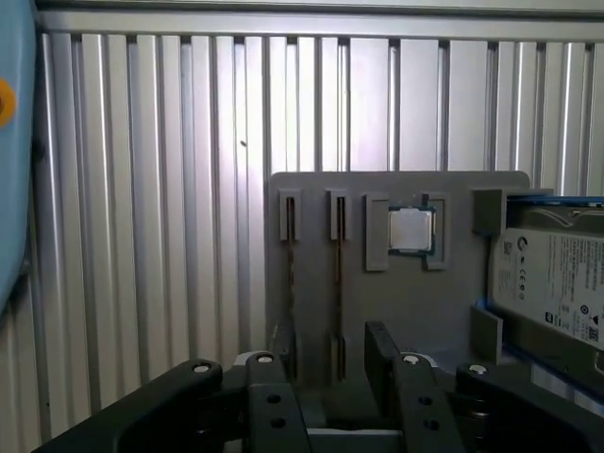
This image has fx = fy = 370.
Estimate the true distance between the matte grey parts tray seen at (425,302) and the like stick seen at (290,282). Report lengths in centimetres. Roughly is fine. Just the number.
11
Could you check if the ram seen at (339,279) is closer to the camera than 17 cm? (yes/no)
no
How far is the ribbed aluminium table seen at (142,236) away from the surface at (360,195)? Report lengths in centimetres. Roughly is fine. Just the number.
17
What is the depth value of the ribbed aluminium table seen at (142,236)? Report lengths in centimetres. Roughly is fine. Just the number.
29
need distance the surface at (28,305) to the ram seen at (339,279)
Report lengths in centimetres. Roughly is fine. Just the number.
24
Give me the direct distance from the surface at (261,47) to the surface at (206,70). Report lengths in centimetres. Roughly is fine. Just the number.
5
